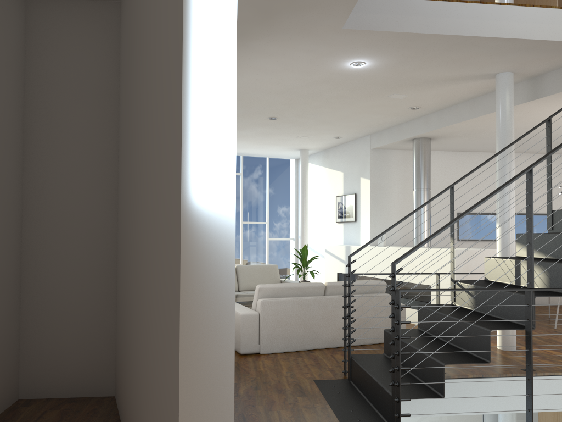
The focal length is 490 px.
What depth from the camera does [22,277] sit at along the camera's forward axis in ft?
9.48

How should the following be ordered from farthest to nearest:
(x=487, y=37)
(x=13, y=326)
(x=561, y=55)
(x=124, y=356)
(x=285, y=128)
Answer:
(x=285, y=128) → (x=561, y=55) → (x=487, y=37) → (x=13, y=326) → (x=124, y=356)

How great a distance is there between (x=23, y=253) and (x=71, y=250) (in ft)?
0.90

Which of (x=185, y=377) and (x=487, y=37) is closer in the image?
(x=185, y=377)

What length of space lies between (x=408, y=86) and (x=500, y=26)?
1.21m

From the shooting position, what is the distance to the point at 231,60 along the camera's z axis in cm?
120

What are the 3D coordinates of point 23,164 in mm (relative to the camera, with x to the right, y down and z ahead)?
(-1537, -357, 2909)

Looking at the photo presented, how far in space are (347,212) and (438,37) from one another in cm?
403

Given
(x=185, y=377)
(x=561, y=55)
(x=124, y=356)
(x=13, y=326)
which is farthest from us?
(x=561, y=55)

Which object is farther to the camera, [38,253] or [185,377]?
[38,253]

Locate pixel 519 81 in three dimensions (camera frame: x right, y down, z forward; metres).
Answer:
(2.20, -1.31, 4.48)

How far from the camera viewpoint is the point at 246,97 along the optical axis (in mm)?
5040

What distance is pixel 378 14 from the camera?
3.40 metres

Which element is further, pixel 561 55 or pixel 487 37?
pixel 561 55

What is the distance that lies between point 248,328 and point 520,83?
3325 mm

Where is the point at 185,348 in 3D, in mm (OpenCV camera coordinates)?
(-222, 291, 1136)

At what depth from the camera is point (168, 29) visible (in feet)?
4.38

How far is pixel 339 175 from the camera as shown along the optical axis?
24.9ft

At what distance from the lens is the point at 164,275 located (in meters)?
1.33

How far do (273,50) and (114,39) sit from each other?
1.25 meters

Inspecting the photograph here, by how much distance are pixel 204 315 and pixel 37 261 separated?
216cm

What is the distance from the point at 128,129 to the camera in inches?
94.5

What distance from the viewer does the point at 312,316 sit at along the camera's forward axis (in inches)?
164
